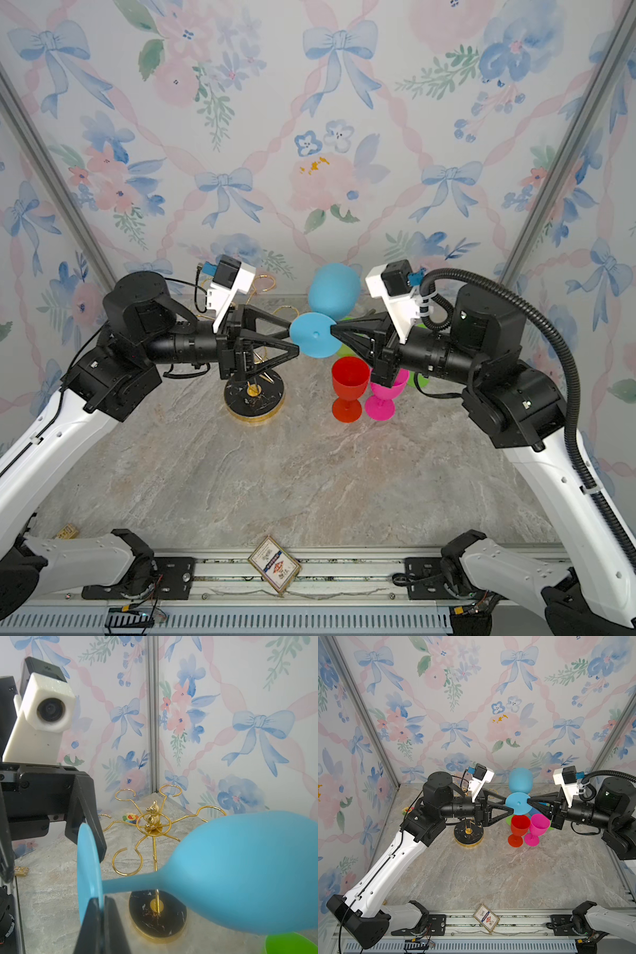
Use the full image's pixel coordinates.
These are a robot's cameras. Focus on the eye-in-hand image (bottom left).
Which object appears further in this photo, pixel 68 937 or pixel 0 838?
pixel 68 937

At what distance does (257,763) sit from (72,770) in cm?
57.8

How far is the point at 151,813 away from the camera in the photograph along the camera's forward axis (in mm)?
387

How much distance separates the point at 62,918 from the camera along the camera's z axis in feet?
1.662

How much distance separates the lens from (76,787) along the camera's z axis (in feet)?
0.578

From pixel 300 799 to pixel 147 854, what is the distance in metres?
0.433

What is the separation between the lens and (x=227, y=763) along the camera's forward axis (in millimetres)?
719

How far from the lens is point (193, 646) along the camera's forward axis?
66.3cm

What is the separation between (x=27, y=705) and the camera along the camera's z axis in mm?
123

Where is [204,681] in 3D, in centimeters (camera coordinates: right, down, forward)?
(12.8, -32.9, 67.9)

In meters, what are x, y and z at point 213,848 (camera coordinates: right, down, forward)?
(0.032, 0.032, 0.139)

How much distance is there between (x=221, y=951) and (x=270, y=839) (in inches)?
18.74

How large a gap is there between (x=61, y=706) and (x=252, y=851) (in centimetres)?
16.1

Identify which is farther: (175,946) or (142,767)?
(142,767)

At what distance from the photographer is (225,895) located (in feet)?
0.431

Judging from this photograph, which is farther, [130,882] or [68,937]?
[68,937]

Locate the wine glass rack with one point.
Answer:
(152,822)

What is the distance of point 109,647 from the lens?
2.130ft
